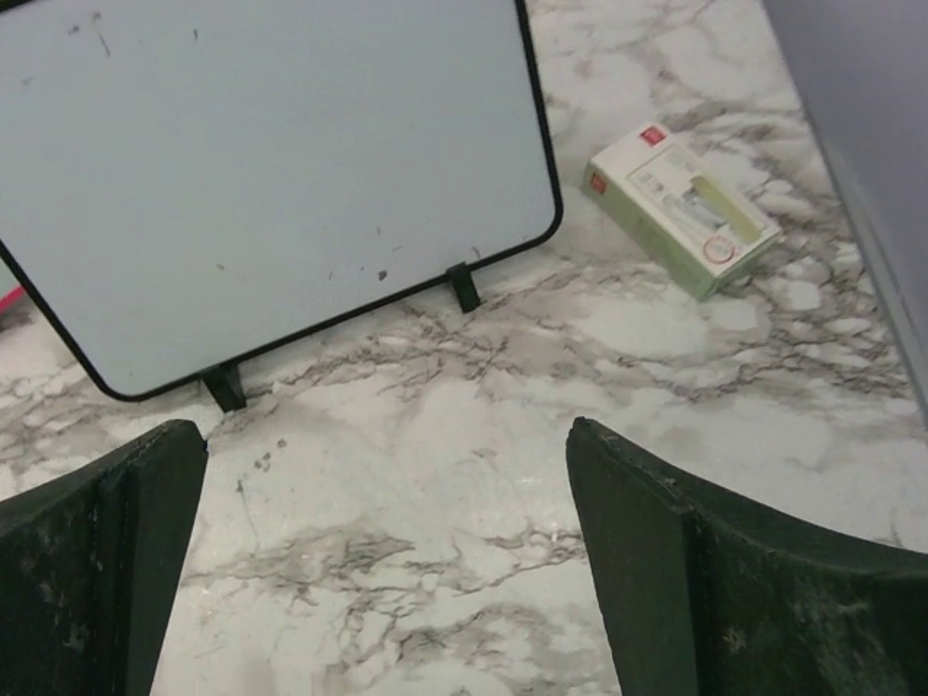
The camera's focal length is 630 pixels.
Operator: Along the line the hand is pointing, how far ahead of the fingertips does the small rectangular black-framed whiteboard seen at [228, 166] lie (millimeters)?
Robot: Around 201 mm forward.
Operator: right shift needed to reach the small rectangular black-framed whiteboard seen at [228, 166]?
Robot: no
